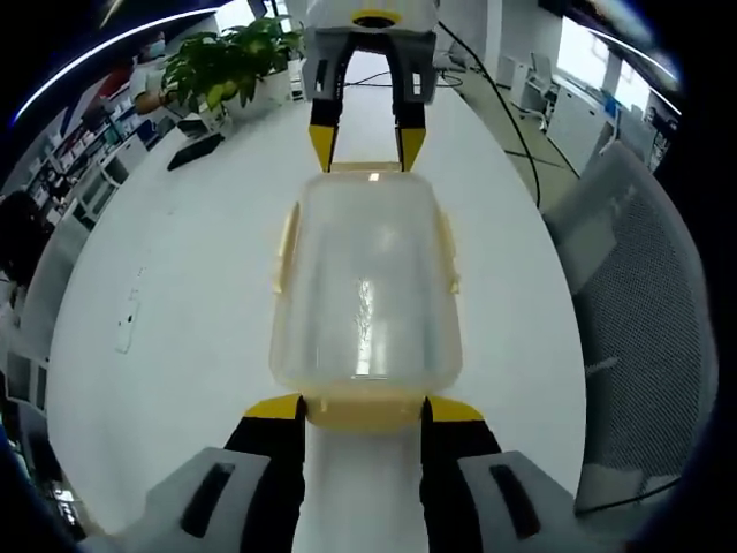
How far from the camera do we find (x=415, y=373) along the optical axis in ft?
0.529

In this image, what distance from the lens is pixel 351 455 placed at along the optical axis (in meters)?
0.158

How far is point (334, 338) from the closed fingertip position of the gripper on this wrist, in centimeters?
5.1

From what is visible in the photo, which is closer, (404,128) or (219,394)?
(404,128)

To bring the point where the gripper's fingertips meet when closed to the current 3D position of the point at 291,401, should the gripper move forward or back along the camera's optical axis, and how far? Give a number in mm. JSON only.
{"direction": "back", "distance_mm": 25}

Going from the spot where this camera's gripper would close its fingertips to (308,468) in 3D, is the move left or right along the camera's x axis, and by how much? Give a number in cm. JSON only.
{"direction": "left", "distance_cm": 4.4}

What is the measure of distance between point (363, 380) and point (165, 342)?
0.244 metres

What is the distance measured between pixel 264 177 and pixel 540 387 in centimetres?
44.5

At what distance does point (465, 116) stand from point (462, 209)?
32.4 cm

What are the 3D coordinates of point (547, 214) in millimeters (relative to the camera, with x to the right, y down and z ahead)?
(255, -97, 261)

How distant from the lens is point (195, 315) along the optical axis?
227 mm

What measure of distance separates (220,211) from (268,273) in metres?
0.163

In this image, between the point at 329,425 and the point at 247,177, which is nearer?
the point at 329,425

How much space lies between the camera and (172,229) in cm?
30.6

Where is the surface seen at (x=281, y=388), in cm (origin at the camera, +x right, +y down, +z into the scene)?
(-7.2, 9.0, 18.8)

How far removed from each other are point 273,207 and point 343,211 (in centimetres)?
14.2

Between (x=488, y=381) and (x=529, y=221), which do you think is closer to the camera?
(x=488, y=381)

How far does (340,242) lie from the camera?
0.645 feet

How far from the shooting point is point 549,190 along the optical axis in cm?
143.2

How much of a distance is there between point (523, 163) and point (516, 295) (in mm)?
2093

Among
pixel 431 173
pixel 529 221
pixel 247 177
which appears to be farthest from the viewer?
pixel 247 177

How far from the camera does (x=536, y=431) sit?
0.148 metres

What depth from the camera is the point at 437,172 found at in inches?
12.09

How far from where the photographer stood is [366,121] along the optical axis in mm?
401

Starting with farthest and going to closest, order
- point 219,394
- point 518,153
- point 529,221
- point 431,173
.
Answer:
point 518,153
point 431,173
point 529,221
point 219,394

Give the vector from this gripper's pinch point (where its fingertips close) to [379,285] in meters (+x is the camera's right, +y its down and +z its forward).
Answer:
(0.013, -0.050, 0.059)

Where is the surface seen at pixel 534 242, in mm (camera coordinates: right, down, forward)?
(206, -51, 242)
